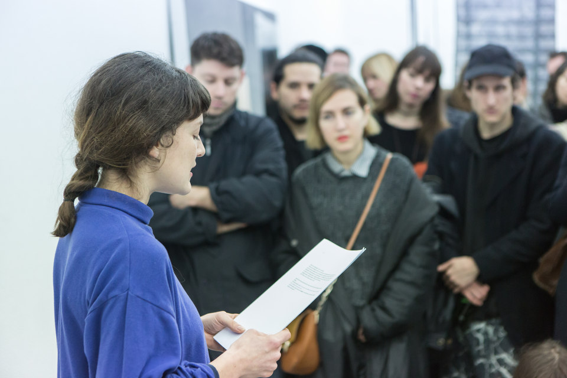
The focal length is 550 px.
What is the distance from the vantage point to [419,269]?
2.44 meters

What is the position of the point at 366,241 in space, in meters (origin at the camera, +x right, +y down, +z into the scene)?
(0.37, 0.24, 2.48)

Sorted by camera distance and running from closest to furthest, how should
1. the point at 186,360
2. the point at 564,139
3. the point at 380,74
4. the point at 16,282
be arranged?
the point at 186,360 → the point at 16,282 → the point at 564,139 → the point at 380,74

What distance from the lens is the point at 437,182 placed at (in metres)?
2.96

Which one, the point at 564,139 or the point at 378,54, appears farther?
the point at 378,54

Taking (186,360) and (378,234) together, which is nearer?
(186,360)

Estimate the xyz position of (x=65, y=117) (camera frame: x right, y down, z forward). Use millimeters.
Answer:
(-769, -254, 1957)

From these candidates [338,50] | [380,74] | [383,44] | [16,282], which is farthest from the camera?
[383,44]

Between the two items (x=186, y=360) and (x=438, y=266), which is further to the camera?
(x=438, y=266)

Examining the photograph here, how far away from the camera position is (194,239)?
7.88 feet

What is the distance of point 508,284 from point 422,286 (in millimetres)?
519

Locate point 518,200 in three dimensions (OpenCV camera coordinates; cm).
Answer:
(114, 6, 269)

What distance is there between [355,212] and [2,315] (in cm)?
148

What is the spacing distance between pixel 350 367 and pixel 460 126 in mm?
1453

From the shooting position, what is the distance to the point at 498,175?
9.02 ft

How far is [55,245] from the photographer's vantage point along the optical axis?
2.05 m

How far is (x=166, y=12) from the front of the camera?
2.91m

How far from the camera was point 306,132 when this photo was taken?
296cm

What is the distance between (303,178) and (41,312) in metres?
1.31

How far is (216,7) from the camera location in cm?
342

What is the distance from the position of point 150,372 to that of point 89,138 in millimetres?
486

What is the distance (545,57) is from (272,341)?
6417mm

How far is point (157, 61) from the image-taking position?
121 cm
